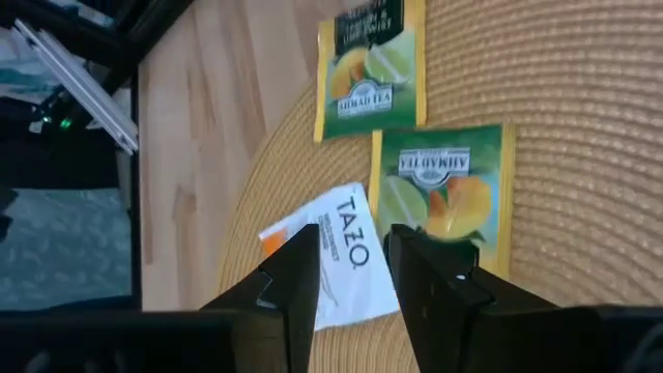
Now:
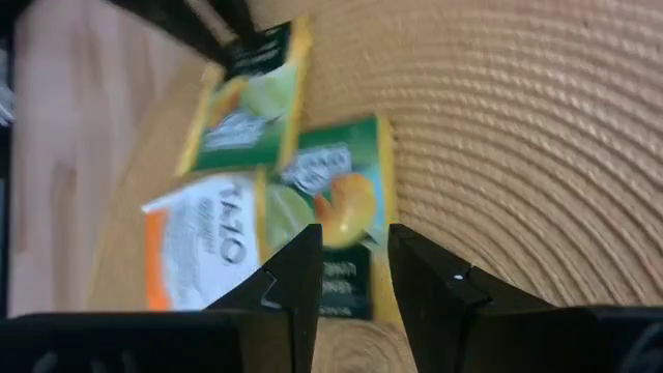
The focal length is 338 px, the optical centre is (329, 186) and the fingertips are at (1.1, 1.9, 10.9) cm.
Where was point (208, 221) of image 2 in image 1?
[330, 232]
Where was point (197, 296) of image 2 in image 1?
[330, 304]
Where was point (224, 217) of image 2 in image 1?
[345, 227]
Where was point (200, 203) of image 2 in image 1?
[319, 219]
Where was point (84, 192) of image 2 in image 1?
[204, 216]
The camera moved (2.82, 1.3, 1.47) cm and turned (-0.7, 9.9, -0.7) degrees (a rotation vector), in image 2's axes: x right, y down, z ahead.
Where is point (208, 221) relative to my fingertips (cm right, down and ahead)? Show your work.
In image 1: (330, 232)
Lens distortion: small
With the camera's turn undone = (330, 232) rotated by (0.7, -9.9, 0.7) degrees = (271, 228)
Parallax in x = 271 − 208 = 63 px
Pixels from centre = 271 − 329 = -58 px
Depth = (focal length × move right − pixels from centre × move ahead) ÷ parallax = (338 × 2.82 − (-58) × 1.47) ÷ 63 = (953.16 − (-85.26)) ÷ 63 = 1038.42 ÷ 63 = 16.5 cm
Right of the camera = (x − centre x) × depth ÷ focal length = (208 − 329) × 16.5 ÷ 338 = -5.9 cm
Down from the camera = (y − centre y) × depth ÷ focal length = (221 − 186) × 16.5 ÷ 338 = 1.7 cm
From the fingertips = (right, down, depth) − fingertips = (-5.9, 1.7, 16.5) − (1.1, 1.9, 10.9) = (-7.0, -0.2, 5.6) cm
Between the fingers? no
